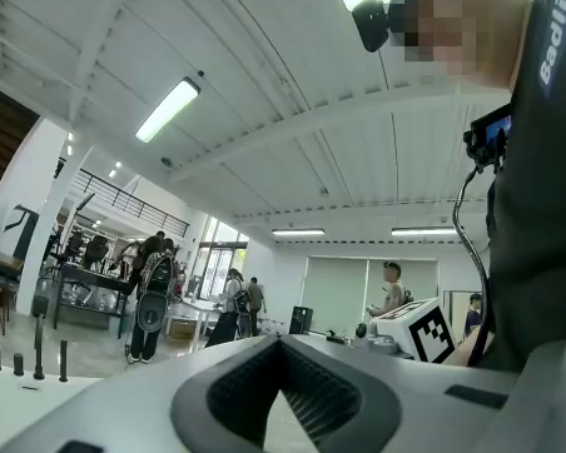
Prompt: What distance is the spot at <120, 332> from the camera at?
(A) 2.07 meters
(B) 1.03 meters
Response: A

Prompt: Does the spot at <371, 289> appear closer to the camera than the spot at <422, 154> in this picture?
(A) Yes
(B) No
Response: B

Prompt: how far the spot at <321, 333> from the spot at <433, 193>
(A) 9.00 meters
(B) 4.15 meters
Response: B

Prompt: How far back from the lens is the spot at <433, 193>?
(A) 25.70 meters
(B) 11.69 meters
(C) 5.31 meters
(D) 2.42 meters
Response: D

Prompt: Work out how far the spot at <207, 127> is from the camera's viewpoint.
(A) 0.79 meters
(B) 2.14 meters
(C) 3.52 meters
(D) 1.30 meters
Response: B

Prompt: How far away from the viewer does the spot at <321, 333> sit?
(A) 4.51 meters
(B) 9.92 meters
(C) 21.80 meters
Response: A

